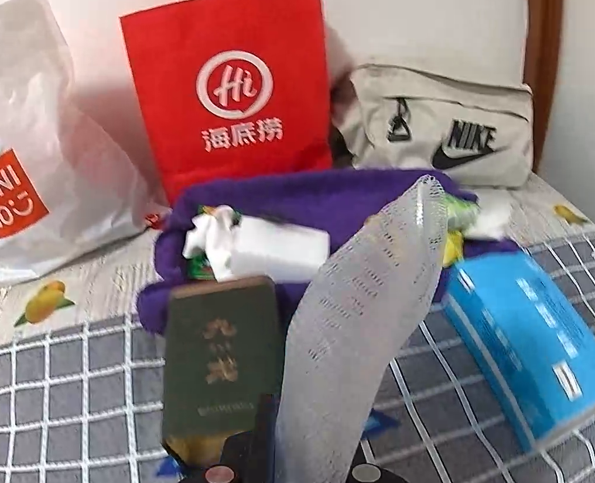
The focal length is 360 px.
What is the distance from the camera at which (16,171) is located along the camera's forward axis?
279mm

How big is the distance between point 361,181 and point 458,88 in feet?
0.70

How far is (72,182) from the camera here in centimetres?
32.4

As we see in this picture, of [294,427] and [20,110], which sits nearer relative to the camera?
[294,427]

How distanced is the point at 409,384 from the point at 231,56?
0.38 meters

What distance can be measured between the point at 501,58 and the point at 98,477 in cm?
87.7

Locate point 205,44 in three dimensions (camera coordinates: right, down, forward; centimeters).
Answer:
(-9.9, -22.9, 35.6)

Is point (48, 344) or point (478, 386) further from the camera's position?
point (48, 344)

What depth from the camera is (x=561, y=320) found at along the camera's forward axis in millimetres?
214

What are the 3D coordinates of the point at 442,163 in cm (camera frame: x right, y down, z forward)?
(19.9, -11.5, 46.6)

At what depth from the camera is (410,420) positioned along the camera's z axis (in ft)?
0.72

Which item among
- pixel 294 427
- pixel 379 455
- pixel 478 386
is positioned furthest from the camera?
pixel 478 386

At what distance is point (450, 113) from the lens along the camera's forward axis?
1.478 ft

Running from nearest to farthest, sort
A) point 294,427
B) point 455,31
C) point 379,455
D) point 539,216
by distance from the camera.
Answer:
point 294,427
point 379,455
point 539,216
point 455,31

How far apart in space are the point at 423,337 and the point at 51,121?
402 millimetres

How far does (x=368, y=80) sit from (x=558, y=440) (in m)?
0.46

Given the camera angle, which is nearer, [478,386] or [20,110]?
[478,386]

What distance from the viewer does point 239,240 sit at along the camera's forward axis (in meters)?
0.30

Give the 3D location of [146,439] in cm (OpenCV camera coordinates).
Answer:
(-11.0, 13.8, 21.3)

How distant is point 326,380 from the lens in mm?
71

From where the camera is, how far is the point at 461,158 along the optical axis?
0.47 metres

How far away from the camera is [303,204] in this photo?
448 mm

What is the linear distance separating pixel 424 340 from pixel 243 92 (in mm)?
332
